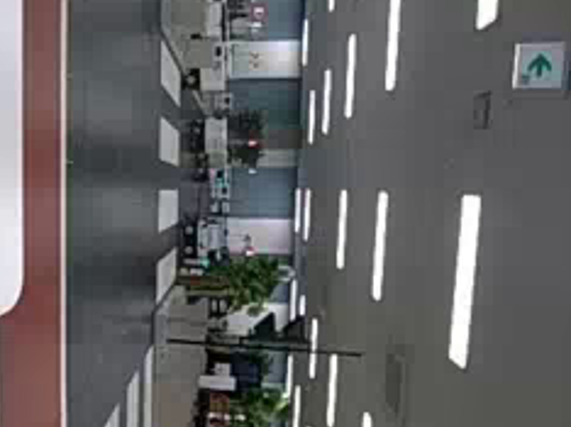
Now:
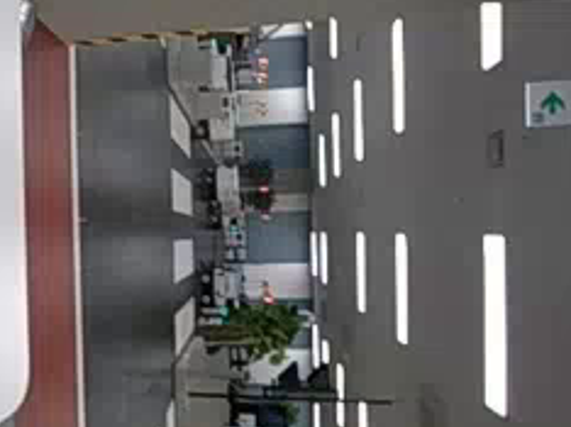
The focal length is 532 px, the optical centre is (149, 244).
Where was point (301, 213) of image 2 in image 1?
[287, 169]
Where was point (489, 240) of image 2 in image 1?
[467, 201]
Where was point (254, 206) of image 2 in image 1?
[242, 159]
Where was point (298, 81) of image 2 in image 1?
[294, 34]
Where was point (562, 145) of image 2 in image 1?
[548, 108]
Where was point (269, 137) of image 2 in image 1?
[260, 91]
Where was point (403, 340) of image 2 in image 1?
[377, 296]
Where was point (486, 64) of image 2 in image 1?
[481, 23]
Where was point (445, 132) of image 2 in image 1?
[434, 92]
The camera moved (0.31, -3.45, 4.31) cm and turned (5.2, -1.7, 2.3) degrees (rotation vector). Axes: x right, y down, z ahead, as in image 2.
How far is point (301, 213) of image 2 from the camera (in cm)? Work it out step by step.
Same point in image 1: (287, 169)
Lens distortion: small
With the camera's turn undone = (287, 169) rotated by (-5.2, 1.7, -2.3) degrees = (300, 212)
Shift in x = 300 - 301 = -1 px, too small to triangulate
Estimated depth ~ 1158.7 cm
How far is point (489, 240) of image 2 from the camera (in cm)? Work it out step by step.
Same point in image 1: (467, 201)
Lens distortion: small
With the camera's turn undone = (467, 201) rotated by (-5.2, 1.7, -2.3) degrees = (486, 236)
Shift in y = 236 - 240 = -4 px, too small to triangulate
Estimated depth ~ 374.4 cm
